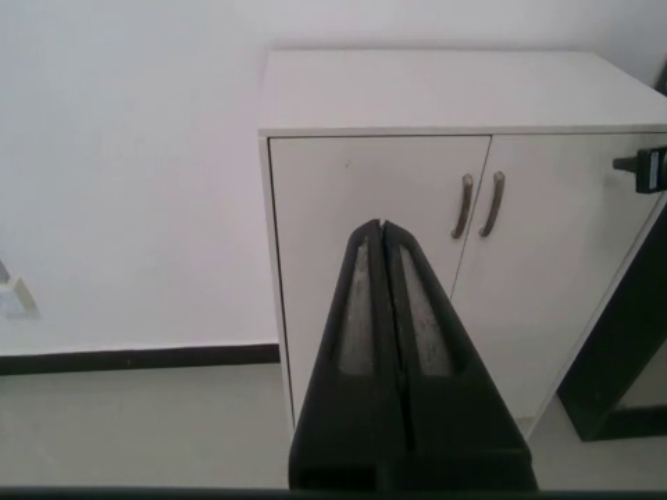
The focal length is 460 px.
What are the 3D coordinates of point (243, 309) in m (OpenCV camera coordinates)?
(-0.191, 0.125, 0.972)

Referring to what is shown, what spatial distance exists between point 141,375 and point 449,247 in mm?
817

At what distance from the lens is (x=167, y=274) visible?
2.938 ft

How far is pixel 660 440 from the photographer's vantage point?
0.98 m

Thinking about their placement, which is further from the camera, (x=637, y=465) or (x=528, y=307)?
(x=637, y=465)

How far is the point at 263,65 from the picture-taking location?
66.0 cm

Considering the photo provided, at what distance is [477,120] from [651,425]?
0.89 m

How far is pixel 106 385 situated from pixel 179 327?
232mm

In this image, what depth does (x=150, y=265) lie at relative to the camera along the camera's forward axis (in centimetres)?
87.7

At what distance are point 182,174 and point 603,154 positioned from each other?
1.990 feet

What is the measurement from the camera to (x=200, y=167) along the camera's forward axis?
75.2cm

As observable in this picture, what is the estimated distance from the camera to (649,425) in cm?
95.6

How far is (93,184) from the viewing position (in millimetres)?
761

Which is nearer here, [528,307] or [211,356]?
[528,307]

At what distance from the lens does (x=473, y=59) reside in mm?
620

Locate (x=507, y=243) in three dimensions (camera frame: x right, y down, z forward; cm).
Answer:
(21.8, -0.8, 56.5)

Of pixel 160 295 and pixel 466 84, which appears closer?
pixel 466 84
